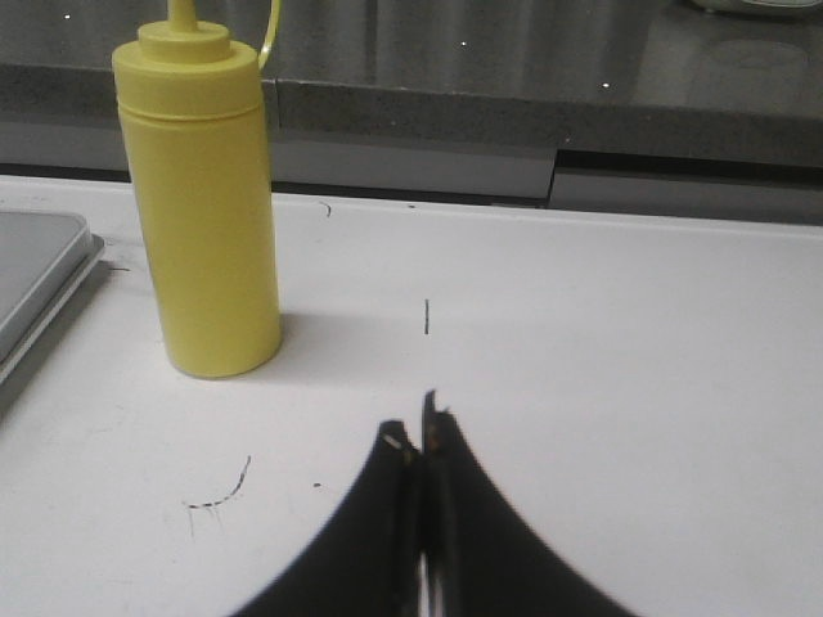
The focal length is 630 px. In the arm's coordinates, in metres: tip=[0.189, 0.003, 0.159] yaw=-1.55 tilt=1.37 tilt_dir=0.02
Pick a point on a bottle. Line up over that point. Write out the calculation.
Bottle: at (207, 207)
Going straight down, the gripper lands: below the image
Gap right in the image ≈ -0.093 m
Gap up in the image ≈ 0.180 m
Image right, in the arm's axes = (cos(yaw), sin(yaw)) = (cos(-1.55), sin(-1.55)) = (0.021, -1.000)
Image up, in the arm's axes = (-sin(yaw), cos(yaw)) = (1.000, 0.021)
Move = gap right · image right + gap up · image up = -0.093 · (0.021, -1.000) + 0.180 · (1.000, 0.021) = (0.178, 0.097) m
Goal = tip + move = (0.189, 0.003) + (0.178, 0.097) = (0.367, 0.100) m
Distance to move = √(0.178² + 0.097²) = 0.203 m
Already lined up (within 0.02 m)? 0.203 ≥ 0.02, so no
